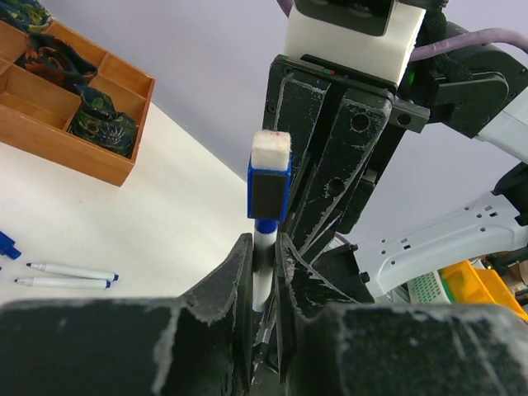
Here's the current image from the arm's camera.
The lateral move that lines the hand up with the white pen at 54,268 is 216 mm left.
Along the tool axis, the white pen at 54,268 sits beyond the tool tip by 73 mm.
